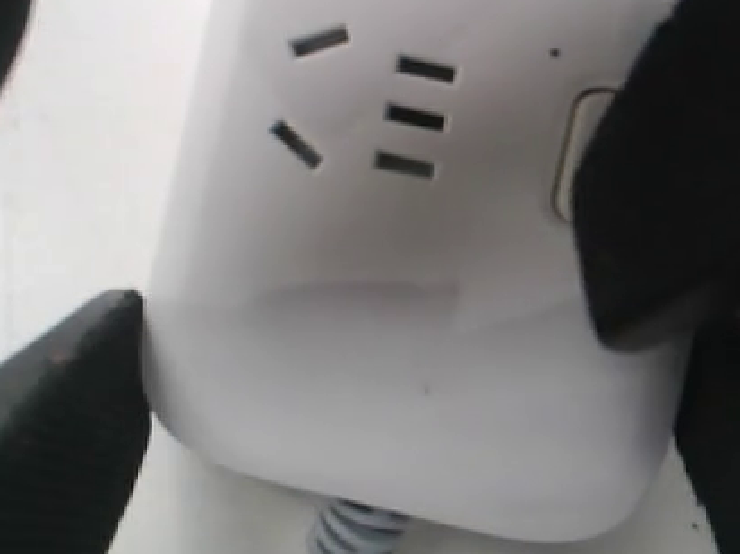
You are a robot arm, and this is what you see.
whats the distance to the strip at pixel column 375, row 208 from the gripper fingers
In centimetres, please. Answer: ~2.9 centimetres
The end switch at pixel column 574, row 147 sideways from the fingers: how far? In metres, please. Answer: right 0.019 metres
